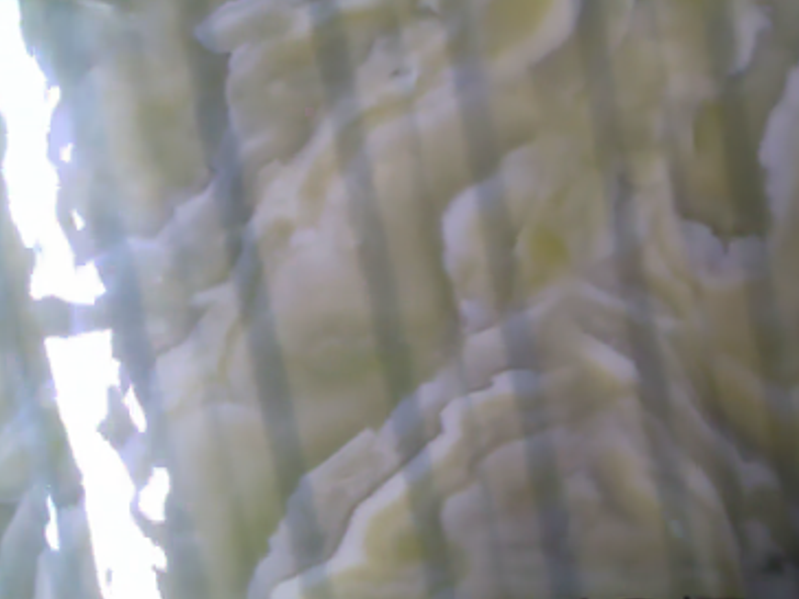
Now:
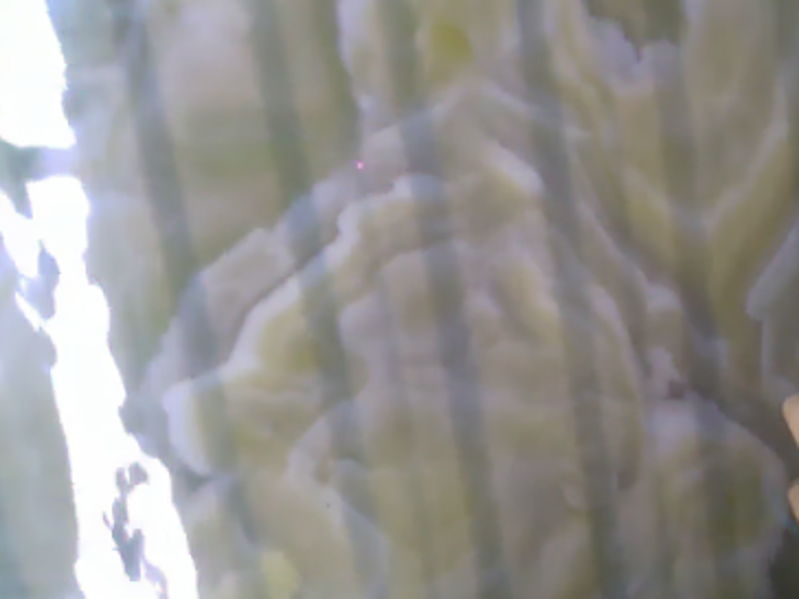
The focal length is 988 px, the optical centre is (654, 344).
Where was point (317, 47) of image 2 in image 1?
[419, 256]
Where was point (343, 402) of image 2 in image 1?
[446, 591]
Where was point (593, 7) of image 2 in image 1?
[684, 211]
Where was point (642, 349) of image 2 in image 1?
[739, 526]
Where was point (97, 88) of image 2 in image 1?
[212, 306]
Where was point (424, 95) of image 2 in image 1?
[522, 295]
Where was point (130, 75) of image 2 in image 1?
[242, 292]
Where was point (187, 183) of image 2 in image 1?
[297, 390]
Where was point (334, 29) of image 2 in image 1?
[436, 239]
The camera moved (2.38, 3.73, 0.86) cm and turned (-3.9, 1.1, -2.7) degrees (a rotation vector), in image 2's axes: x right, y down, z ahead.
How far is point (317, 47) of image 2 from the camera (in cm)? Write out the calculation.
In image 1: (419, 256)
Lens distortion: small
With the camera's turn undone = (419, 256) rotated by (3.9, -1.1, 2.7) degrees = (403, 176)
Disparity in y = 176 - 47 = 129 px
Pixels from centre = 176 - 344 = -168 px
Depth = (focal length * move down - pixels from centre * move ahead) / disparity = (988 * 3.73 - (-168) * 0.86) / 129 = (3685.24 - (-144.48)) / 129 = 3829.72 / 129 = 29.7 cm
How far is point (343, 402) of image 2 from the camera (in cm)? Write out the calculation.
In image 1: (446, 591)
Lens distortion: small
With the camera's turn undone = (446, 591) rotated by (3.9, -1.1, 2.7) degrees = (419, 511)
Disparity in y = 511 - 402 = 109 px
Pixels from centre = 511 - 344 = 167 px
Depth = (focal length * move down - pixels from centre * move ahead) / disparity = (988 * 3.73 - 167 * 0.86) / 109 = (3685.24 - 143.62) / 109 = 3541.62 / 109 = 32.5 cm
